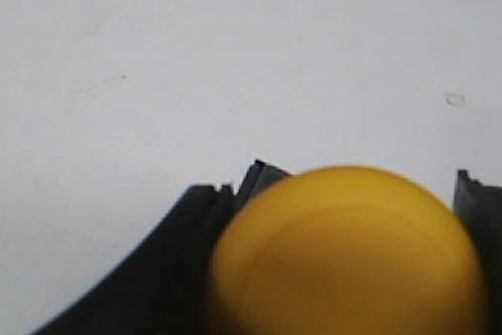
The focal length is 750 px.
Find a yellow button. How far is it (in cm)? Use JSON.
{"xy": [346, 297], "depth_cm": 9.6}
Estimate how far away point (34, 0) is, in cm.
32.7
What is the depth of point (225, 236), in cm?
10.4
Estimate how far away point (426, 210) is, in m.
0.103
